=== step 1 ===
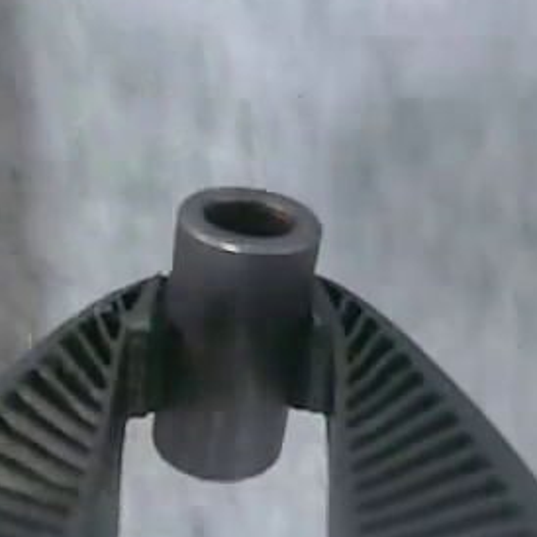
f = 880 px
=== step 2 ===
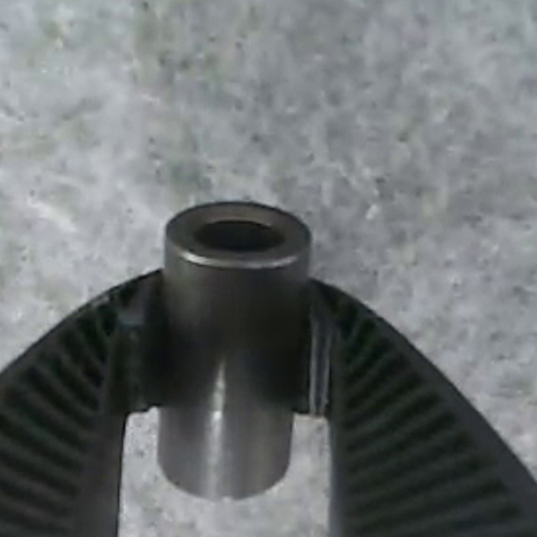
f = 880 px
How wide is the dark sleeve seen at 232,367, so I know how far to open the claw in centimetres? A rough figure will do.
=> 2 centimeters
